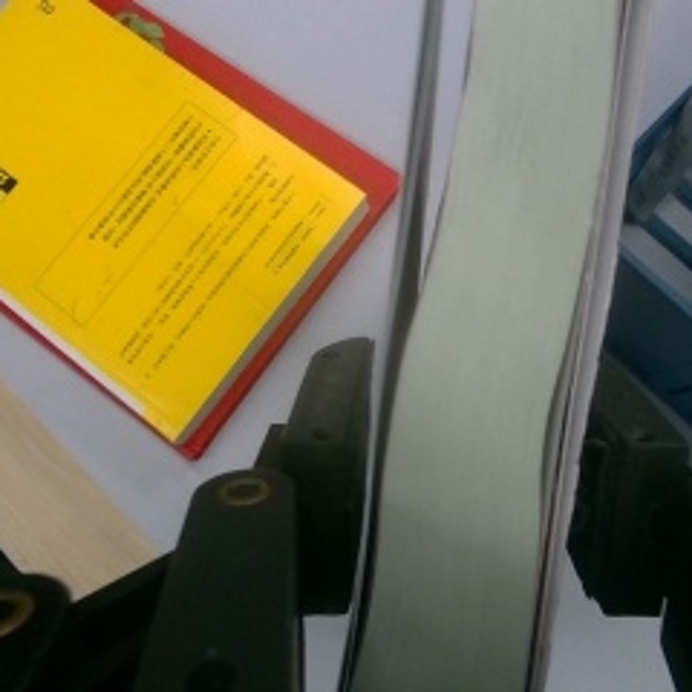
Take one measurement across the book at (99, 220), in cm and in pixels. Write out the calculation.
Real size ≈ 16.8 cm
Opposite edges: (22, 323), (220, 60)
Apparent size = √((220 - 22)² + (323 - 60)²) = 329 px
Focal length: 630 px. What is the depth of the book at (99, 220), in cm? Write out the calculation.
Distance = focal length × real size / apparent size = 630 × 16.8 / 329 = 32.2 cm
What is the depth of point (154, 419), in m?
0.29
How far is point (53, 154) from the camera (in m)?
0.31
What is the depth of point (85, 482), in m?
0.33
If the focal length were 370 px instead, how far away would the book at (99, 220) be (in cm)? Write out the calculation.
Distance = focal length × real size / apparent size = 370 × 16.8 / 329 = 18.9 cm
